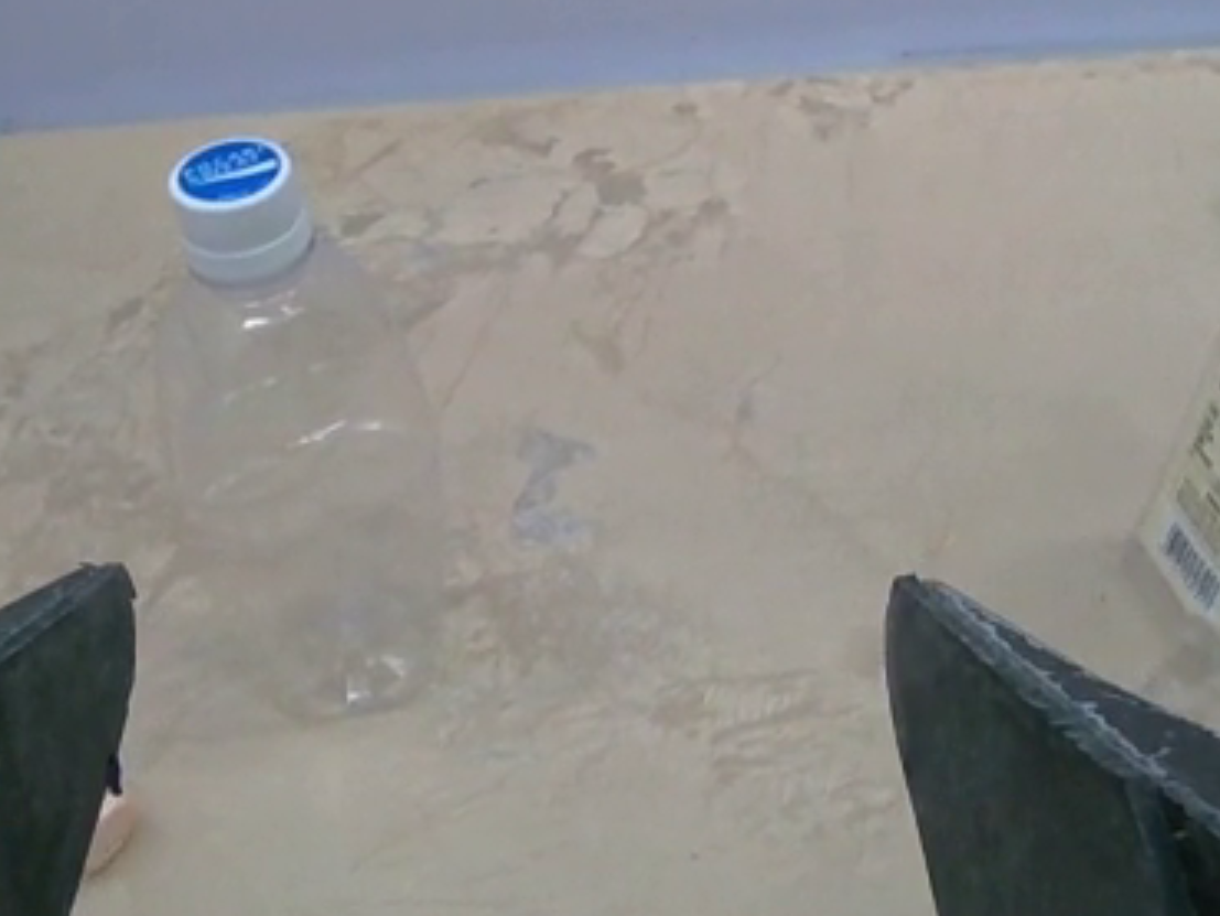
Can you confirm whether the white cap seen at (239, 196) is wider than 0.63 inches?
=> yes
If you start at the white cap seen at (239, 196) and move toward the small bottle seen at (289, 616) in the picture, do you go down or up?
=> down
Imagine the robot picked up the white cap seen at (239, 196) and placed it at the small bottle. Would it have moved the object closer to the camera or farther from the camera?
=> farther
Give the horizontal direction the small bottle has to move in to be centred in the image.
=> right
